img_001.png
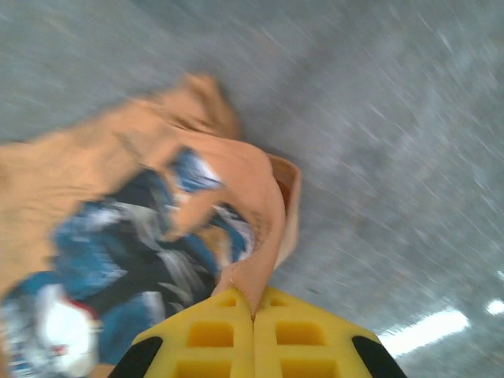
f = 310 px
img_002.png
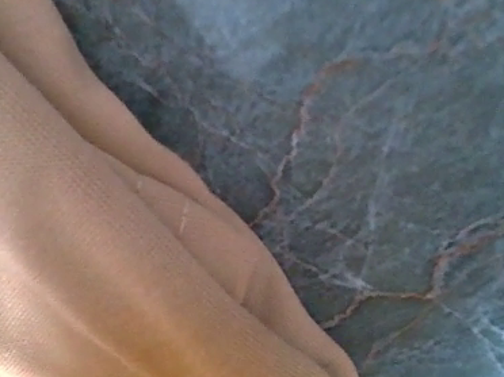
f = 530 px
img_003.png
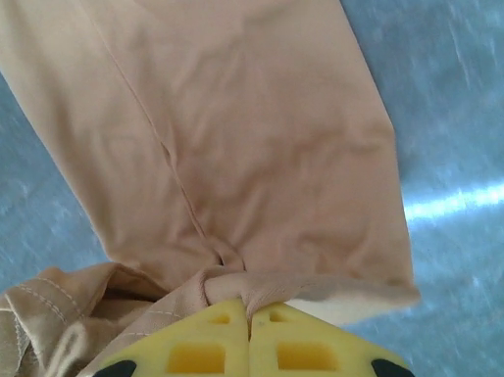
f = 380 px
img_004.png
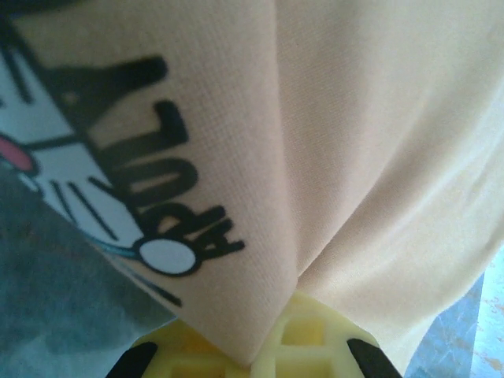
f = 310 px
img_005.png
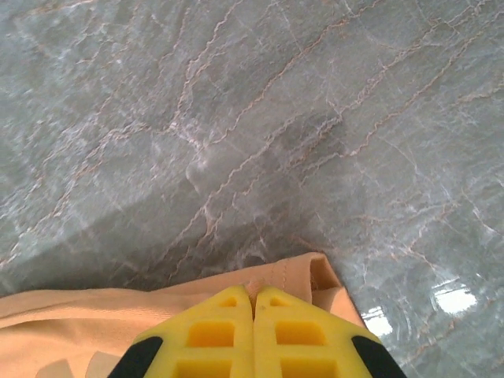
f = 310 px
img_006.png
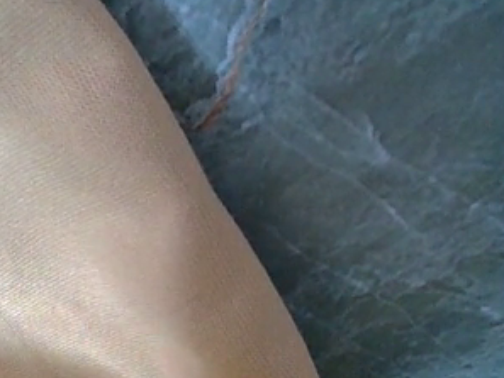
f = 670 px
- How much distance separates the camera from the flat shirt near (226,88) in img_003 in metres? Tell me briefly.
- About 0.20 meters.
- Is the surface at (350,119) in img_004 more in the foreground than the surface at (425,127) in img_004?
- yes
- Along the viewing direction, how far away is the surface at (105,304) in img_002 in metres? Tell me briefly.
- It's about 0.07 meters away.
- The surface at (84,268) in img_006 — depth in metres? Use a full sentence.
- The camera is 0.09 meters from the surface at (84,268) in img_006.
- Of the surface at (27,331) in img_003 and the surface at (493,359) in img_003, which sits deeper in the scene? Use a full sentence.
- The surface at (493,359) in img_003 is the more distant one.
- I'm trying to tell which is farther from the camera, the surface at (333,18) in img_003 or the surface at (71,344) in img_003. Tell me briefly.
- The surface at (333,18) in img_003, by depth.
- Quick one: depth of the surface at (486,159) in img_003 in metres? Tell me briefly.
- 0.18 meters or so.
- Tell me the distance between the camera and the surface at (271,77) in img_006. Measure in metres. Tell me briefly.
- I'd say 0.07 meters.
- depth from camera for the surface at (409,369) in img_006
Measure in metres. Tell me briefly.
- Roughly 0.09 meters from the viewpoint.
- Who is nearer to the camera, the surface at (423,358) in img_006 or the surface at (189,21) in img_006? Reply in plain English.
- The surface at (189,21) in img_006, by the look of it.
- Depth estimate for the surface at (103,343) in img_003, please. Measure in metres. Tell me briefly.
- Maybe 0.14 meters.
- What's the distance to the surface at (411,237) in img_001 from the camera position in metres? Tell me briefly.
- I'd estimate 0.22 meters.
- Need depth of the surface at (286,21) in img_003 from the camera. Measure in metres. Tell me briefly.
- That's 0.18 meters.
